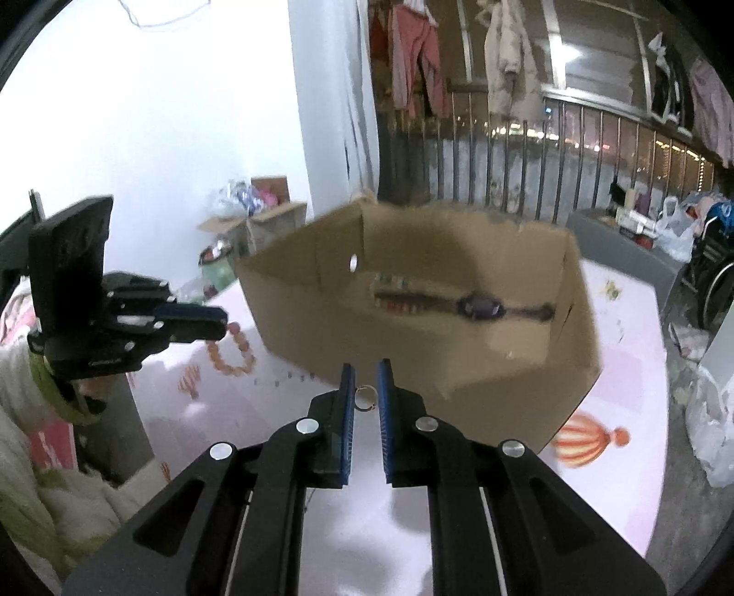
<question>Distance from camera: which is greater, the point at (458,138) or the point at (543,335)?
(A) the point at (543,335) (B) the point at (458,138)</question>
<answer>B</answer>
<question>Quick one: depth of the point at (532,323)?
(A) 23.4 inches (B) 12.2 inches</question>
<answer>B</answer>
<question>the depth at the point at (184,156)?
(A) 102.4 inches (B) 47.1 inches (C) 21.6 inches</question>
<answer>B</answer>
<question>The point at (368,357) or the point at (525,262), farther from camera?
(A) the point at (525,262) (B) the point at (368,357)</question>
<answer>A</answer>
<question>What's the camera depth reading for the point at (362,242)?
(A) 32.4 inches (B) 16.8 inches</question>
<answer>B</answer>
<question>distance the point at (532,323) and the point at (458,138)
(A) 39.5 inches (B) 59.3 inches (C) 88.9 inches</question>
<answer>C</answer>
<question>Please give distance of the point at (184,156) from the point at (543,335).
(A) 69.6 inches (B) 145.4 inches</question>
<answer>A</answer>
